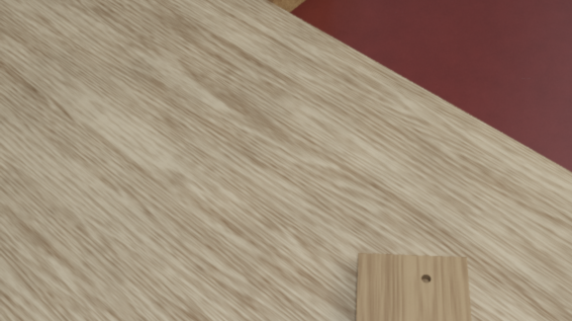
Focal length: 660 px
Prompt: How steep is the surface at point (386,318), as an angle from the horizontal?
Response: 0 degrees

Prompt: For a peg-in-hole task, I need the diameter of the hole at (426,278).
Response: 0.007 meters

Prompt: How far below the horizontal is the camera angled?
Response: 51 degrees

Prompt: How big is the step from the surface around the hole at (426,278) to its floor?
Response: 0.007 meters

